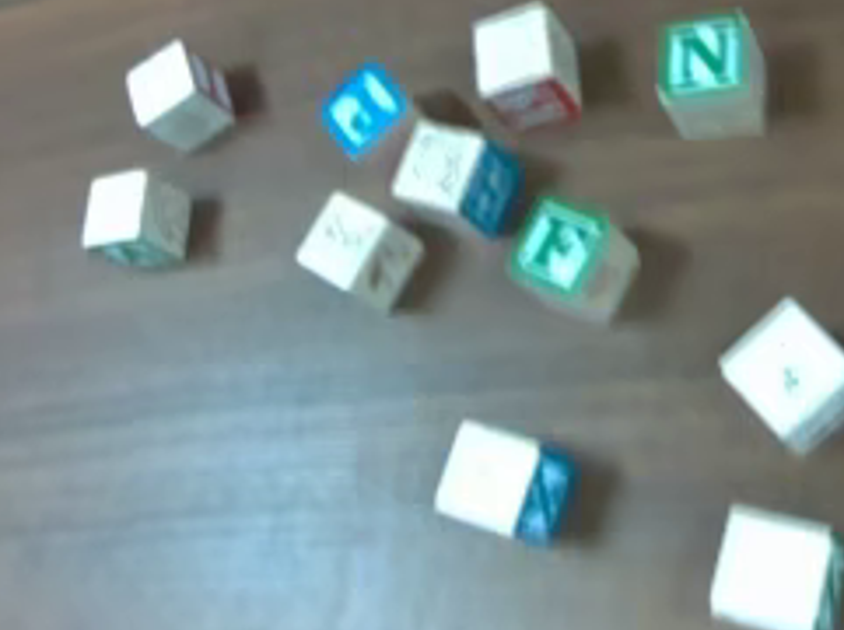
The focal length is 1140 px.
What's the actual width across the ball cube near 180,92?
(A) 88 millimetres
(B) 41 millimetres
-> B
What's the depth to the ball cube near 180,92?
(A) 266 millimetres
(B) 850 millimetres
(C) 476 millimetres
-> C
